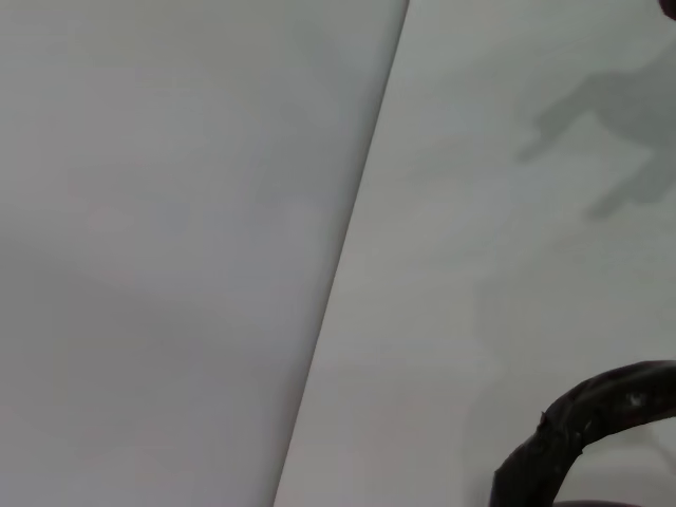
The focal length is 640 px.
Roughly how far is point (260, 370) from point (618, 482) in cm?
22.6

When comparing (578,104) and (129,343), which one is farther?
(578,104)

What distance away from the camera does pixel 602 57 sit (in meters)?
0.456

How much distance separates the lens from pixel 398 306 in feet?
1.490

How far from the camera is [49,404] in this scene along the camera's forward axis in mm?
316

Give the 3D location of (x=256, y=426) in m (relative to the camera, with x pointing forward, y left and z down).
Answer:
(0.435, 0.050, 0.115)

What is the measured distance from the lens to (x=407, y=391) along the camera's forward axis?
419 mm

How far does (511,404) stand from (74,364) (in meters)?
0.242

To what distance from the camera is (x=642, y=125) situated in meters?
0.413

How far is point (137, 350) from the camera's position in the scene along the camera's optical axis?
0.358 m

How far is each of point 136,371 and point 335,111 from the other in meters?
0.264

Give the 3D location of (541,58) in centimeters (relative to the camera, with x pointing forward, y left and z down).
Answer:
(48.8, -15.8, -14.9)

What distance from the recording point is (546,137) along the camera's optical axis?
0.451 metres

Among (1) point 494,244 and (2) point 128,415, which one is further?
(1) point 494,244

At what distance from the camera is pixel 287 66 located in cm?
46.7

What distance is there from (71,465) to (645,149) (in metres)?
0.377

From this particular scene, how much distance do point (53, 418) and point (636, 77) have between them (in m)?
0.409

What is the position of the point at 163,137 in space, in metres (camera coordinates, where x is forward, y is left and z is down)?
(0.374, 0.097, -0.069)

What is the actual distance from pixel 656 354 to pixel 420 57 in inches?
13.00

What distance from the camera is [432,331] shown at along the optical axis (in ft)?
1.407

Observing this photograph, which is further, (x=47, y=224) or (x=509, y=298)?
(x=509, y=298)
